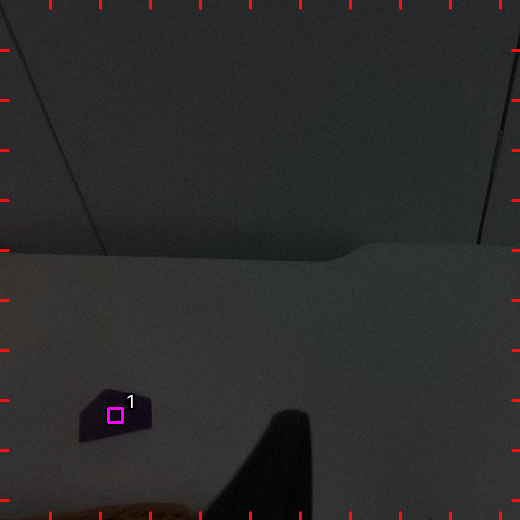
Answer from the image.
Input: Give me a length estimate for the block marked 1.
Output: 6.0cm
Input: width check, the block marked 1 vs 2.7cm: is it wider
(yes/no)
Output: Yes
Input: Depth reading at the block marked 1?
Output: 54.6cm
